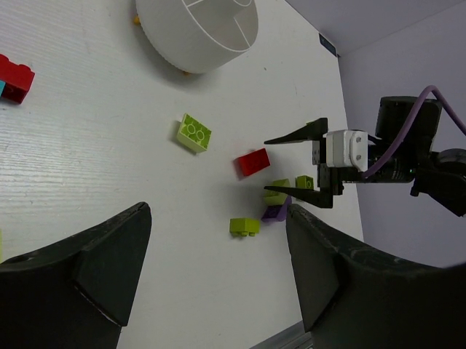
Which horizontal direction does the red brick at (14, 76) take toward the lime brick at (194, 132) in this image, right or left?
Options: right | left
right
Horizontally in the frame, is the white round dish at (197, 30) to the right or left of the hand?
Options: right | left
left
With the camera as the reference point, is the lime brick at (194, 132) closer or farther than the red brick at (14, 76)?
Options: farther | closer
farther
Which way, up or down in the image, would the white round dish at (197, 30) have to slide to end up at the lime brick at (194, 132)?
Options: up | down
down
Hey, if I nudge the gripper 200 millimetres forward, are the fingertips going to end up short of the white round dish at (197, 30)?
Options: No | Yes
Yes
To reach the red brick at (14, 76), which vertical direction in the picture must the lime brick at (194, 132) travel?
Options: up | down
up
